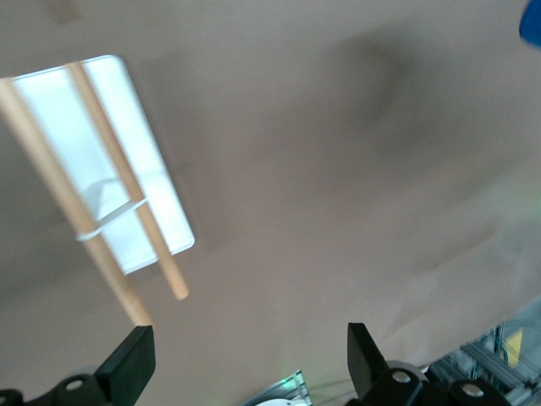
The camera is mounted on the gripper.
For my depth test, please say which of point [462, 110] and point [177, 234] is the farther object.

Point [462, 110] is deeper.

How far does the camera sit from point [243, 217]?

46.1 cm.

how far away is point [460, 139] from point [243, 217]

They're about 40.9 cm apart.

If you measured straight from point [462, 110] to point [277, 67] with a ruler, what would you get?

Looks like 34.7 cm.

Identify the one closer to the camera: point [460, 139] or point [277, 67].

Point [277, 67].

